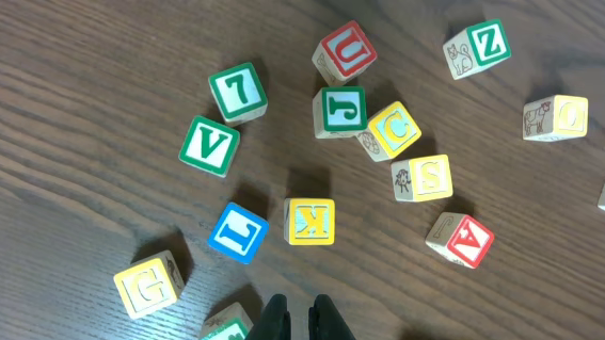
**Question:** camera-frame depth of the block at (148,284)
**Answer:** 211 millimetres

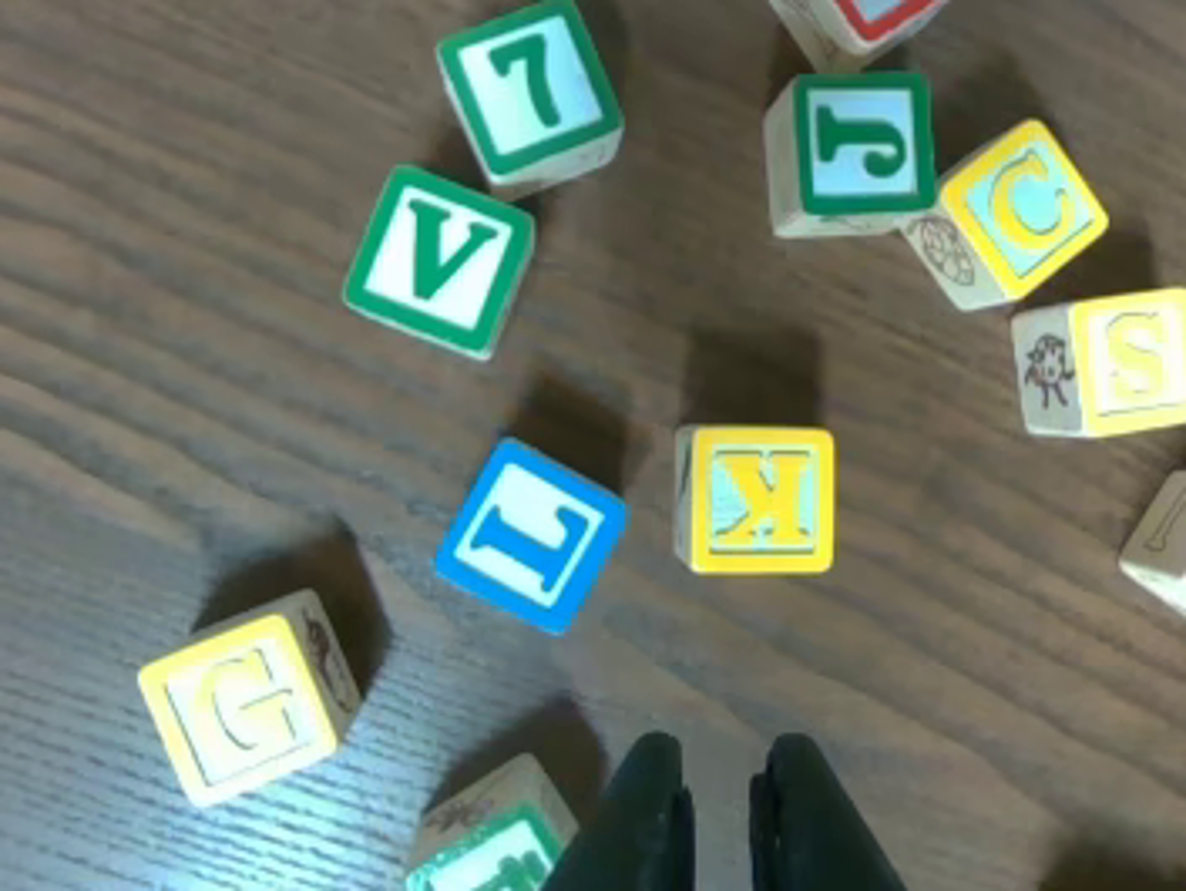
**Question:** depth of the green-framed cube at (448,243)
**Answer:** 217 millimetres

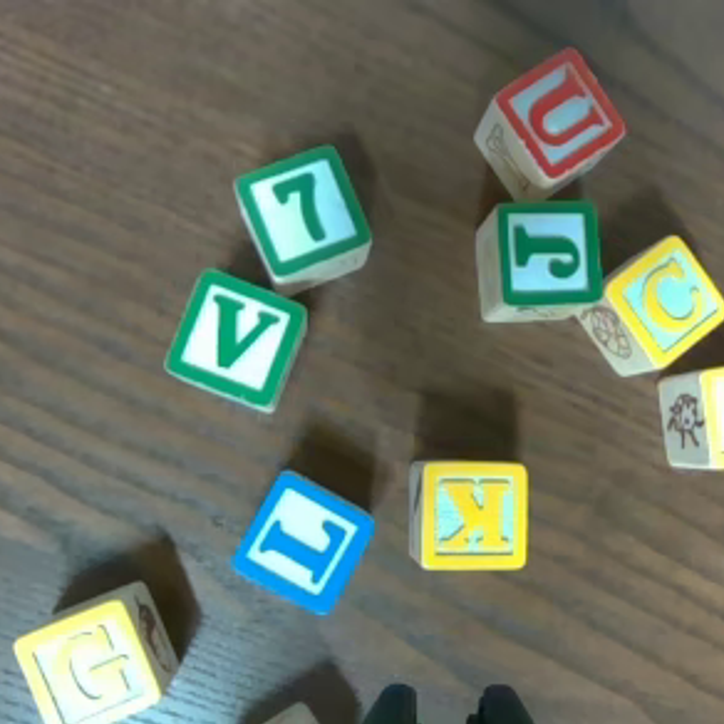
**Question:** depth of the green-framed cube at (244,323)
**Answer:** 217 millimetres

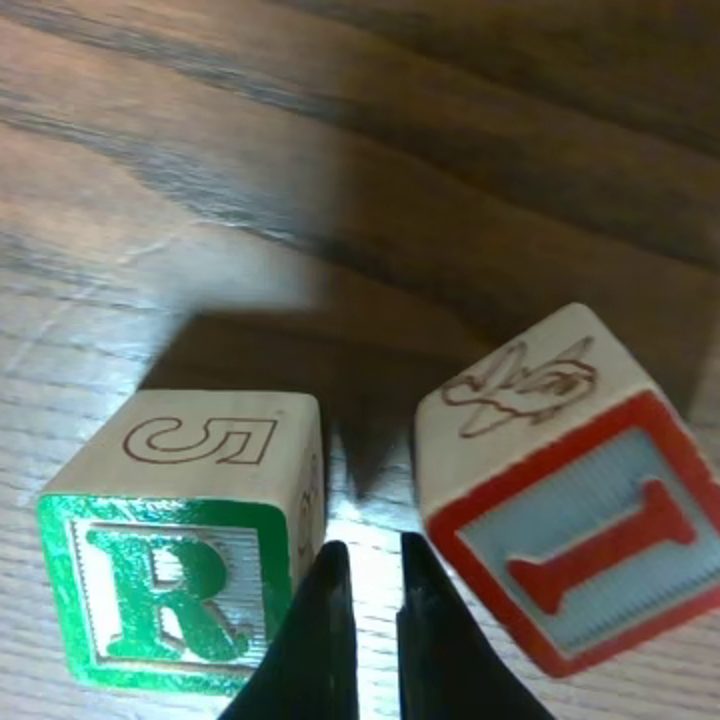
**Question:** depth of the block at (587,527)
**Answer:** 70 millimetres

